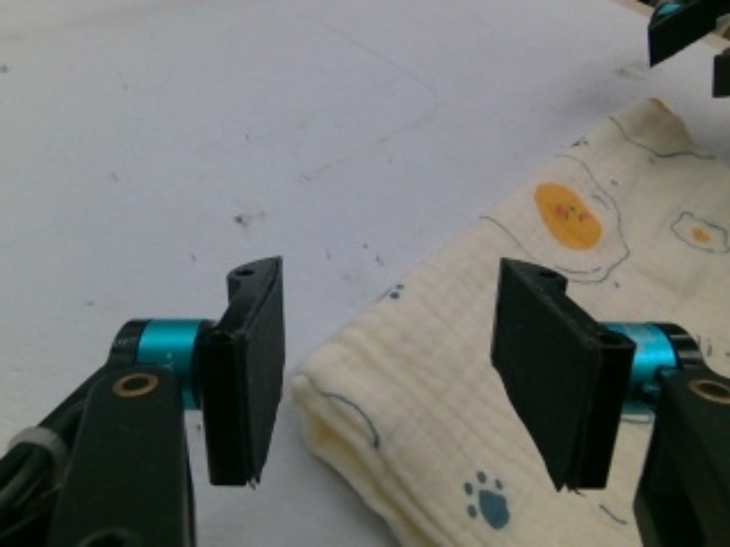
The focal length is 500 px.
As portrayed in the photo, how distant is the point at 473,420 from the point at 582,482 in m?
0.090

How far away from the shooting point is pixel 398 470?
14.2cm

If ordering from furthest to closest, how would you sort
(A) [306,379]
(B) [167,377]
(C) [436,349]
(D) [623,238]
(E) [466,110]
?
(E) [466,110], (D) [623,238], (C) [436,349], (A) [306,379], (B) [167,377]

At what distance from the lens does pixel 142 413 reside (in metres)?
0.060

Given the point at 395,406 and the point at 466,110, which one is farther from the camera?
the point at 466,110

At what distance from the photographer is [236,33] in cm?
30.6

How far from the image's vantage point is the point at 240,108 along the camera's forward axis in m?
0.253

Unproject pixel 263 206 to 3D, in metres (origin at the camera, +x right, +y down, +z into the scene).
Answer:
(-0.043, -0.029, 0.209)

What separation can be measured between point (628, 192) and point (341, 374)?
0.673 ft

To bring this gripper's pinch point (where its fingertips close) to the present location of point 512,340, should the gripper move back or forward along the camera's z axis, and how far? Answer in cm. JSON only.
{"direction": "back", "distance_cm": 1.8}

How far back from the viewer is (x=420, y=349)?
16.9 cm

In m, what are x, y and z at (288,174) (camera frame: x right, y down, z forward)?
(-0.035, -0.046, 0.227)

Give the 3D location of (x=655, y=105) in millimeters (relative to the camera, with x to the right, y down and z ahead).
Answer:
(178, -103, 310)

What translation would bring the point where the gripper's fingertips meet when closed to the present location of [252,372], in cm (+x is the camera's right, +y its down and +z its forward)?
(-2.2, 0.8, -3.9)

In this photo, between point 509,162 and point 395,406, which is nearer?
point 395,406

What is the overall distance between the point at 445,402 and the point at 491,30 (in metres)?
0.329

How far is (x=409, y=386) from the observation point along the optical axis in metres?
0.160

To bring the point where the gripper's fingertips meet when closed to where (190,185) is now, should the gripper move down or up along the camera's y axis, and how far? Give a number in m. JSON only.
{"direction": "up", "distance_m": 0.045}

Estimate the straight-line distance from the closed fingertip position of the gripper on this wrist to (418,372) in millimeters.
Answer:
59

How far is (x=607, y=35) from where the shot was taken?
431 millimetres

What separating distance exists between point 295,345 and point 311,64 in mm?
199

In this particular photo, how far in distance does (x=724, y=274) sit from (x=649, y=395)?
0.213 metres

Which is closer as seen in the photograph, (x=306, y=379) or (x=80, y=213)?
(x=306, y=379)

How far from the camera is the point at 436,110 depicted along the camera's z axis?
0.957ft

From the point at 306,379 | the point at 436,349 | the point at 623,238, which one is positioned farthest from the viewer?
the point at 623,238

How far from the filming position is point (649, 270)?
0.235 metres

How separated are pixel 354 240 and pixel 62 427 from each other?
152 millimetres
